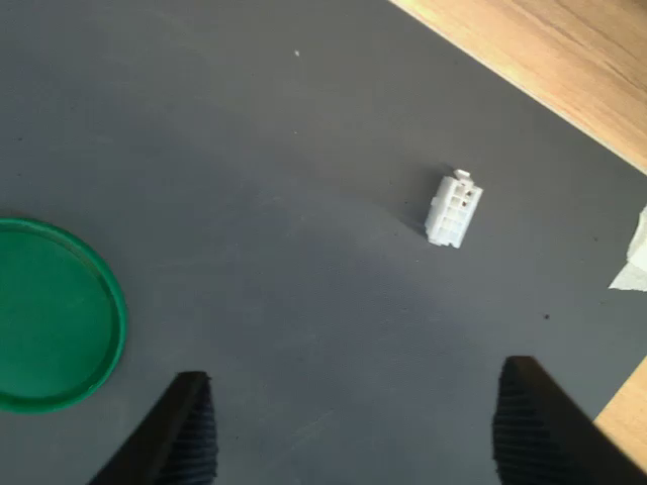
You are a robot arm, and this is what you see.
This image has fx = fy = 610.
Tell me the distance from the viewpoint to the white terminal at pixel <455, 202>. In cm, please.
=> 23.5
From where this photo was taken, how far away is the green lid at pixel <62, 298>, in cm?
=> 26.5
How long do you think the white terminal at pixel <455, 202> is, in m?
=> 0.032
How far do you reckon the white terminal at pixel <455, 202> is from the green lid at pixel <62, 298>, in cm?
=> 17.0
